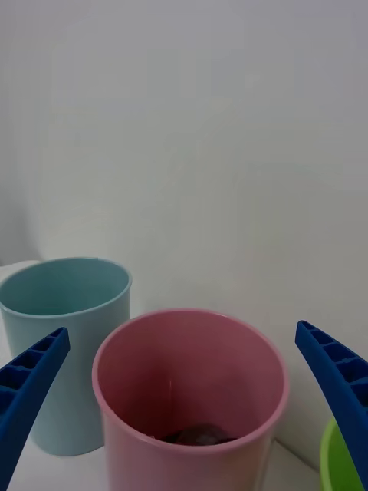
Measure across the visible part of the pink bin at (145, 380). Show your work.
Real size ≈ 13.8 cm
Opposite edges: (98, 400), (286, 400)
Size in the image = 286 - 98 = 188 px
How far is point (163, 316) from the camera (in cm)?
33.1
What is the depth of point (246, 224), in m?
0.39
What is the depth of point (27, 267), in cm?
42.2
